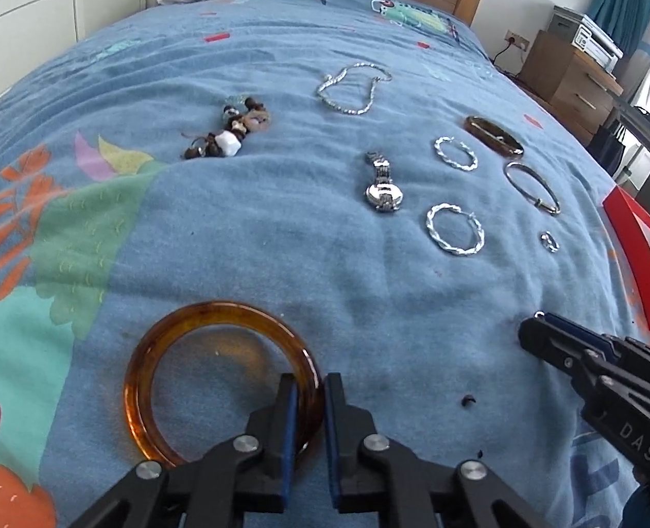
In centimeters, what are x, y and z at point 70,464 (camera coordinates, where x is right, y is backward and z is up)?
(-9.8, -7.2, -7.3)

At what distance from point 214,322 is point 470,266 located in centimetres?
13.9

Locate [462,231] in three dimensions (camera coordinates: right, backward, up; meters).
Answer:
(0.087, -0.186, 0.022)

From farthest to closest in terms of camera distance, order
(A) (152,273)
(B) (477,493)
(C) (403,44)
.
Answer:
(C) (403,44), (A) (152,273), (B) (477,493)

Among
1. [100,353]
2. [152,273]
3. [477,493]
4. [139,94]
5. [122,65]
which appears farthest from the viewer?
[122,65]

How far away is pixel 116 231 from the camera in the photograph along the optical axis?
13.9cm

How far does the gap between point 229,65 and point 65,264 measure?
10.44 inches

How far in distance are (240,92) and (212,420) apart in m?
0.248

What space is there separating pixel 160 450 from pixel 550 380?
190 mm

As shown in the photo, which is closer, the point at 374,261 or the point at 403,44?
the point at 374,261

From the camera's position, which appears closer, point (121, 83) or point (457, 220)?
point (457, 220)

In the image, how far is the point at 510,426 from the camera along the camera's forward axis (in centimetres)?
11.4

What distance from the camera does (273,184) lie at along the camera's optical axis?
178 mm

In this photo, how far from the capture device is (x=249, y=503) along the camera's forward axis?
0.057m

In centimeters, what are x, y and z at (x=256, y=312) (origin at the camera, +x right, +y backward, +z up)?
(-2.7, -12.1, -1.9)

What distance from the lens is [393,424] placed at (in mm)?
110

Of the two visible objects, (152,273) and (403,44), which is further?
(403,44)

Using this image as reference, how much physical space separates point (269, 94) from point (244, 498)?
0.905ft

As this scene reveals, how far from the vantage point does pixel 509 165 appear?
26.2 centimetres

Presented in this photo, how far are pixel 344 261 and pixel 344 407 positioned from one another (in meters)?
0.078

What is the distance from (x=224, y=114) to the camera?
0.205 meters

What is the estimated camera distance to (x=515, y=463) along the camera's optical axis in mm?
103

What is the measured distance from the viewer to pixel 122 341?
4.33 inches
